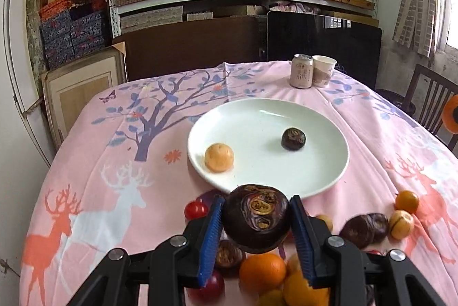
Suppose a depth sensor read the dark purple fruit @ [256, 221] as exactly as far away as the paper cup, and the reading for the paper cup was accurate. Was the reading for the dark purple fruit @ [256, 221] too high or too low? Too high.
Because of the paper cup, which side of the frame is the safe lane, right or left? Left.
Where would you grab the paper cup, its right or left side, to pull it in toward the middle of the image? Left.
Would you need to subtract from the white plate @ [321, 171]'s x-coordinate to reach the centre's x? Yes.
